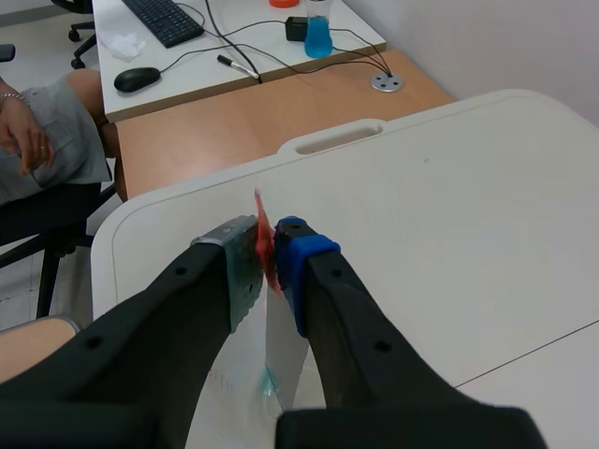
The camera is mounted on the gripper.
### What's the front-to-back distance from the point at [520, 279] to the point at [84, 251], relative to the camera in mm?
1140

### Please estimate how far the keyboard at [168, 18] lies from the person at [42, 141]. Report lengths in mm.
478

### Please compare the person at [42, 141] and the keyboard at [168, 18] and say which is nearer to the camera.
person

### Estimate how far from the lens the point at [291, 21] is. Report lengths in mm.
913

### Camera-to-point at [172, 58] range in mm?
909

